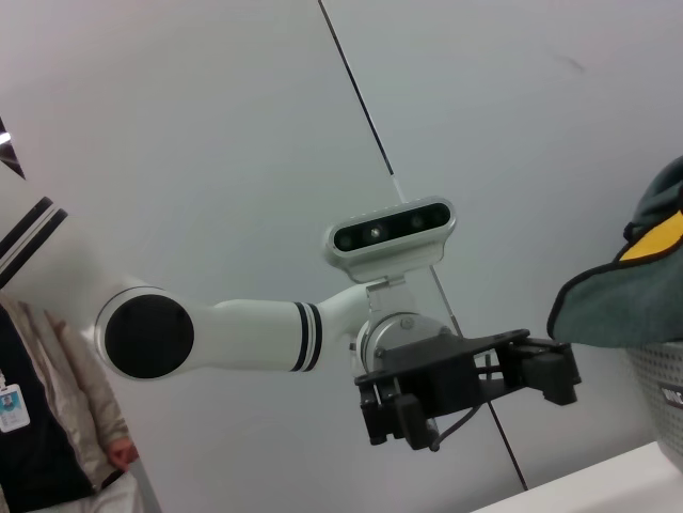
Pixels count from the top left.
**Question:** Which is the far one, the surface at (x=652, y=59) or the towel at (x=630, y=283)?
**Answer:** surface at (x=652, y=59)

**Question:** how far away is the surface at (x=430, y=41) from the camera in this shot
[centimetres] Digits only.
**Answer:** 69.9

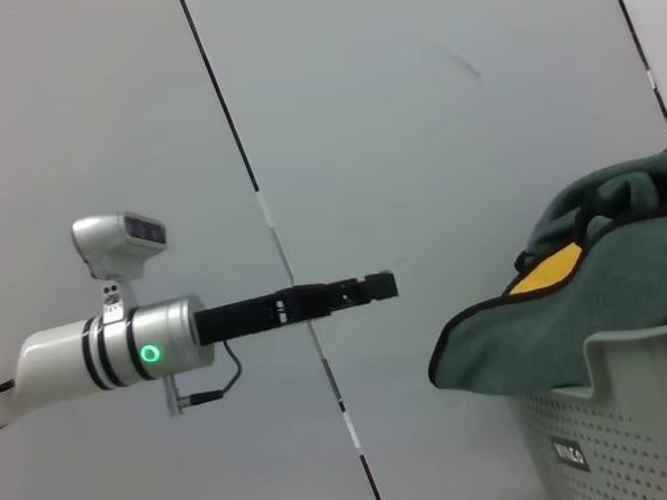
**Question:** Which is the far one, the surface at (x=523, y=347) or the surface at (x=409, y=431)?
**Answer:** surface at (x=409, y=431)

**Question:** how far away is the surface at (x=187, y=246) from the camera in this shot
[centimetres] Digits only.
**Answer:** 71.4

